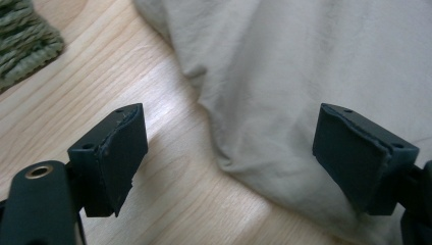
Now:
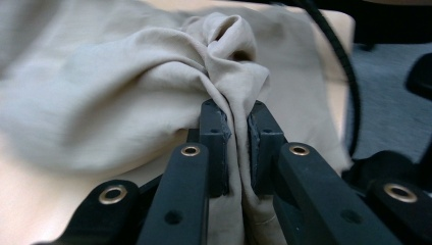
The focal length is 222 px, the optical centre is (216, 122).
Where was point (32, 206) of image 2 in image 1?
out of view
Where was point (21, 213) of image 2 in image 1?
out of view
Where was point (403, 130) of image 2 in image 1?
out of view
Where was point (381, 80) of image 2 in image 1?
out of view
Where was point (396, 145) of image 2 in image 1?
out of view
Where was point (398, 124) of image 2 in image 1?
out of view
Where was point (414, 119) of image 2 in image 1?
out of view
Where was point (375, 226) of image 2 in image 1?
on the gripper
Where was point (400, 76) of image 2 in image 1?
out of view
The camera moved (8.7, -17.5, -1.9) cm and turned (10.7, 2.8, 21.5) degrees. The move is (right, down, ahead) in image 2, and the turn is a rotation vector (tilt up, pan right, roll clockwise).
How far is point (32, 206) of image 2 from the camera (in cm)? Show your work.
Same point in image 1: out of view, so can't triangulate
Estimated depth ≈ 21.6 cm
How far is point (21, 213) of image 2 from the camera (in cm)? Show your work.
Same point in image 1: out of view, so can't triangulate
Estimated depth ≈ 21.3 cm
